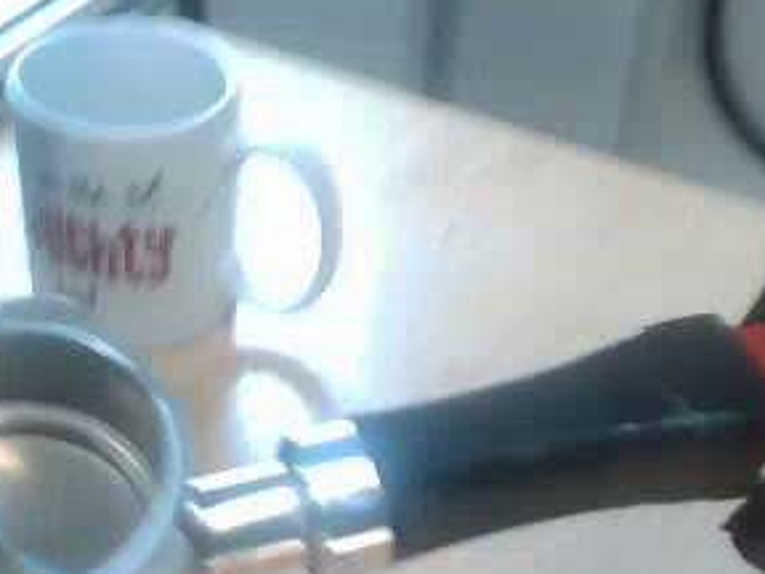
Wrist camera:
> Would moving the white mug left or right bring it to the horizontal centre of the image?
right
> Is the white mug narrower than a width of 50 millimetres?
No.
